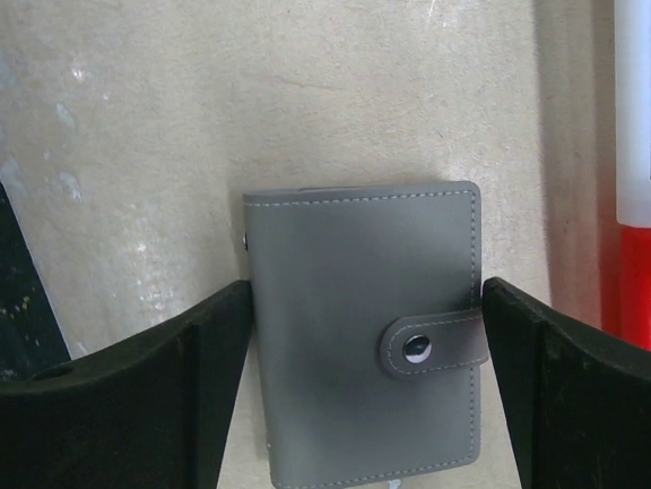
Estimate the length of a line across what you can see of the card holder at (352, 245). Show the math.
Physical size ≈ 9.9 cm
Edges: (361, 187), (377, 480)
Apparent size = √((377 - 361)² + (480 - 187)²) = 293 px
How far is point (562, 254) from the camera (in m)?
0.176
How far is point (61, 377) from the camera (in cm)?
7.0
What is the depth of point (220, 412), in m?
0.117
